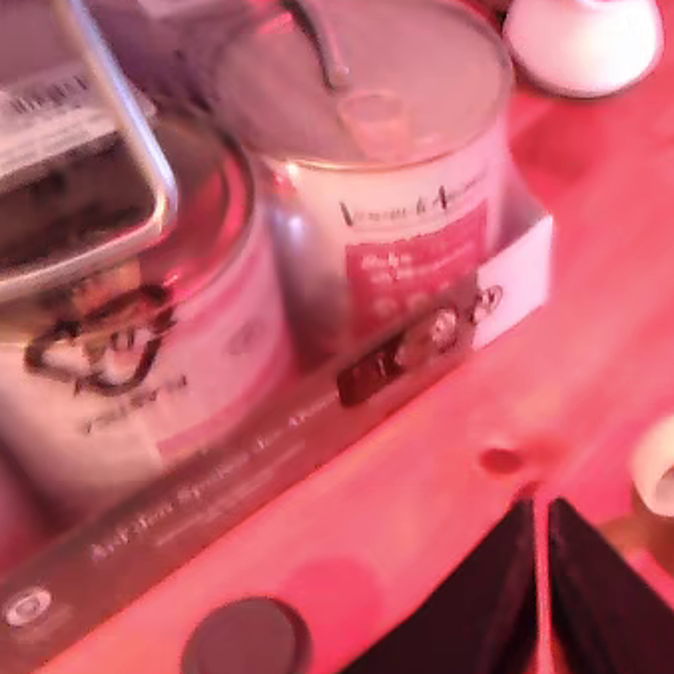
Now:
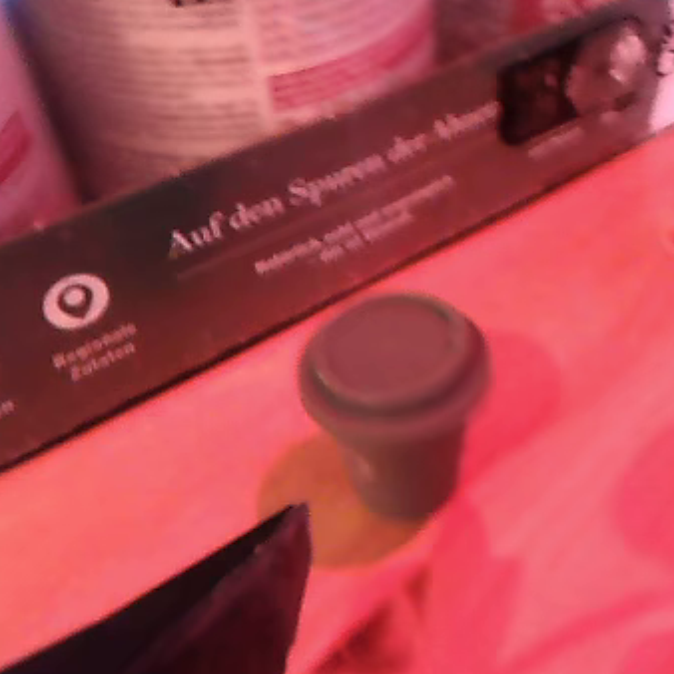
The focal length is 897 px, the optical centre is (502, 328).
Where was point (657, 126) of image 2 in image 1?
[478, 347]
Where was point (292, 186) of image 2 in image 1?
[179, 494]
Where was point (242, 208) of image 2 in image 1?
[142, 519]
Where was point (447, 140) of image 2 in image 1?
[298, 425]
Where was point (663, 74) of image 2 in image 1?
[477, 321]
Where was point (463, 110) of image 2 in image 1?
[310, 404]
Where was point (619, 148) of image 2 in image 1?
[447, 370]
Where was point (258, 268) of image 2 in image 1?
[158, 543]
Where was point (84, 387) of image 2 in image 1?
[38, 646]
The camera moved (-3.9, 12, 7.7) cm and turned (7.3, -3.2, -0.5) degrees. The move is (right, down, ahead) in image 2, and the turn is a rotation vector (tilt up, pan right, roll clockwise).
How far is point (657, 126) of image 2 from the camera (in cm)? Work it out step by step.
Match in image 1: (478, 347)
Lens distortion: small
Without the rotation = (478, 347) rotated by (-7.3, 3.2, 0.5) degrees = (528, 462)
Parallax in y = 462 - 126 = 336 px
Pixels from centre = 462 - 328 = 134 px
Depth = (focal length * move down - pixels from centre * move ahead) / parallax = (897 * 12 - 134 * 7.7) / 336 = (10764 - 1031.8) / 336 = 9732.2 / 336 = 29.0 cm
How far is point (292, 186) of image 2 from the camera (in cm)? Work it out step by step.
Match in image 1: (179, 494)
Lens distortion: small
Without the rotation = (179, 494) rotated by (-7.3, 3.2, 0.5) degrees = (223, 609)
Parallax in y = 609 - 186 = 423 px
Pixels from centre = 609 - 328 = 281 px
Depth = (focal length * move down - pixels from centre * move ahead) / parallax = (897 * 12 - 281 * 7.7) / 423 = (10764 - 2163.7) / 423 = 8600.3 / 423 = 20.3 cm
